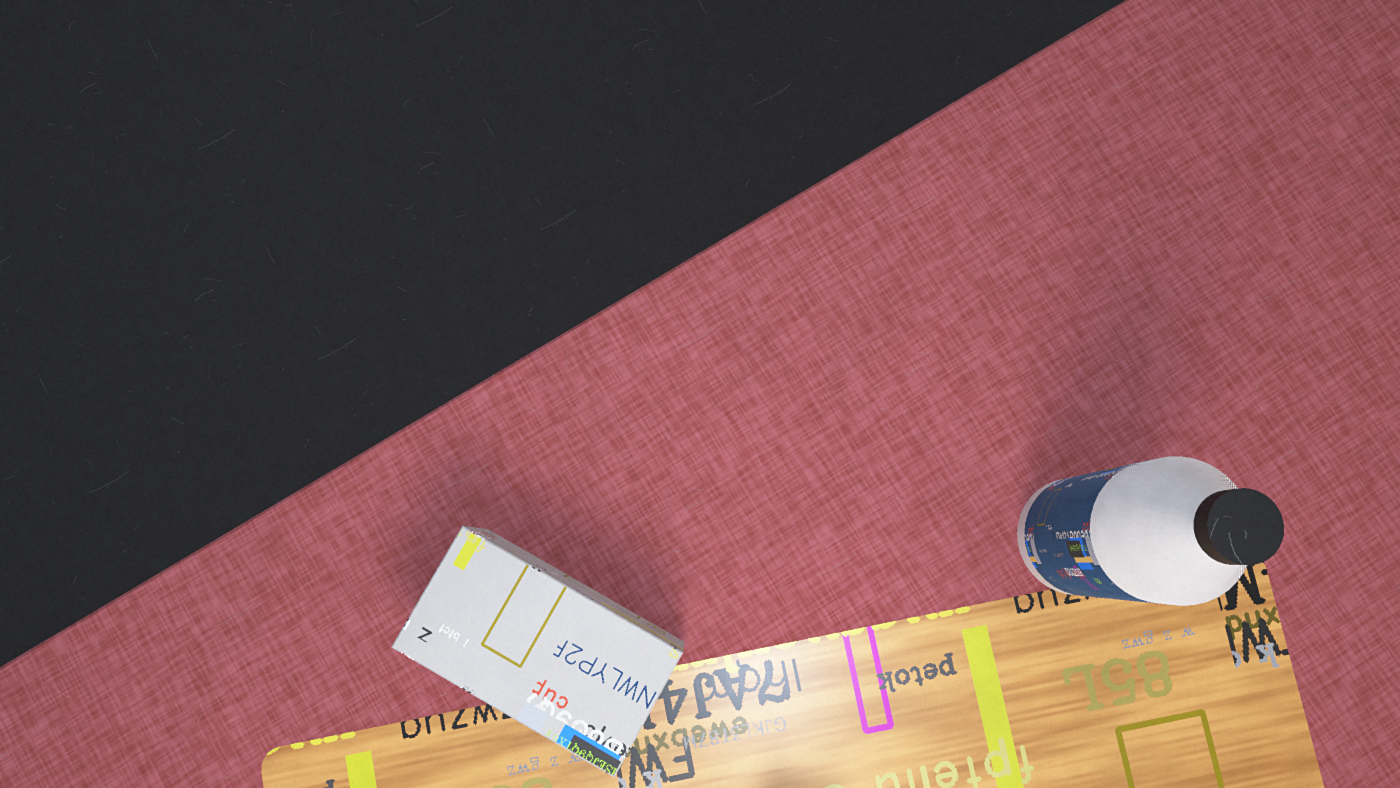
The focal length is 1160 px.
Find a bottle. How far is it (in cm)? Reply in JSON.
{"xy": [1147, 532], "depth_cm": 49.3}
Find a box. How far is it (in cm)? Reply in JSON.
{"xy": [540, 647], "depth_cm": 57.6}
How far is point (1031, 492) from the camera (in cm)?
66.2
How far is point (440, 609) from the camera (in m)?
0.579
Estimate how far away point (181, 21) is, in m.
1.705
